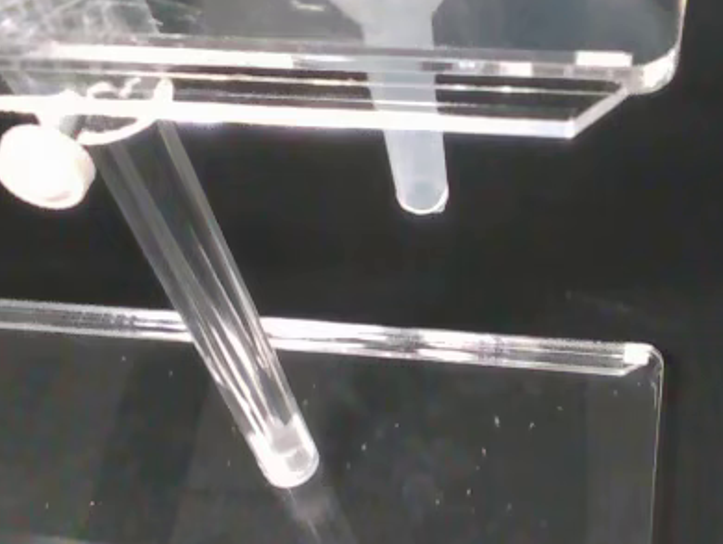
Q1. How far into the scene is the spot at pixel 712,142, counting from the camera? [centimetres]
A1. 36.7 cm

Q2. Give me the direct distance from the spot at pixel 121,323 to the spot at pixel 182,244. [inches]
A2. 5.4 in

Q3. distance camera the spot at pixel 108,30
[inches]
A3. 5.9 in

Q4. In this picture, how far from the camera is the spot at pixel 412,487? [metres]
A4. 0.305 m

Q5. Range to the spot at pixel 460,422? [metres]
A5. 0.315 m

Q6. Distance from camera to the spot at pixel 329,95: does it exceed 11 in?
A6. no

